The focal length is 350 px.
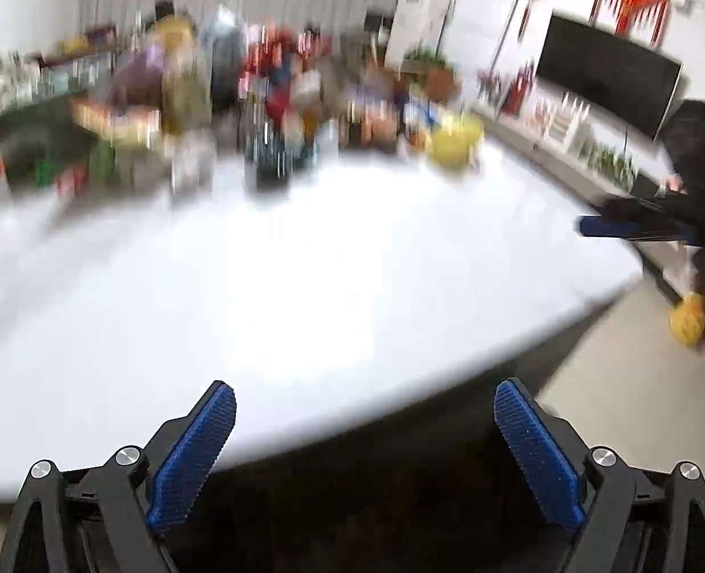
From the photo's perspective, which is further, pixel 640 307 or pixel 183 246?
pixel 640 307

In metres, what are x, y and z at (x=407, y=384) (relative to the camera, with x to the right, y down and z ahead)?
(0.028, 0.050, 0.174)

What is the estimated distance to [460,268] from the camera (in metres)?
0.258

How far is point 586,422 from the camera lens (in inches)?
40.45

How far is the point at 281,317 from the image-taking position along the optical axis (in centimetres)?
19.4

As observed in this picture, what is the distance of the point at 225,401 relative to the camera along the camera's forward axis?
0.103m

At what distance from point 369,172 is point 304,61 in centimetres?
18.9

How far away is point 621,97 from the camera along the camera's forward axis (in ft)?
5.646

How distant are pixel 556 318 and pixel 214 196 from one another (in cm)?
29.3

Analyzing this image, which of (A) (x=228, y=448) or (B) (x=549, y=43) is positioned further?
(B) (x=549, y=43)

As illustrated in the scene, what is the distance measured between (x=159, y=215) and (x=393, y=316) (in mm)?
196

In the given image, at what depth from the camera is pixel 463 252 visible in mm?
276

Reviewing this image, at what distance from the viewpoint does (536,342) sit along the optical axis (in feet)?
0.701

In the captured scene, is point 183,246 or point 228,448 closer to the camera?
point 228,448

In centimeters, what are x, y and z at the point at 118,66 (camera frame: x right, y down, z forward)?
(-25.5, -23.7, 26.0)

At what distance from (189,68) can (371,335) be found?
0.322 m

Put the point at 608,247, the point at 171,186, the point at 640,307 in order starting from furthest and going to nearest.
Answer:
the point at 640,307
the point at 608,247
the point at 171,186

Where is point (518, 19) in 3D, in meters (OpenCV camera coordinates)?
(1.490, -2.480, 2.271)

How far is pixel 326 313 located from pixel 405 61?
11.807 feet

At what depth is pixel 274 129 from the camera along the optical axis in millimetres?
348

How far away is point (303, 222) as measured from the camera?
26.7 cm

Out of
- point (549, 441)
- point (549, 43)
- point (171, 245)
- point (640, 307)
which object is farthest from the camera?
point (549, 43)

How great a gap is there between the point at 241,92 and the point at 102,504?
0.399m
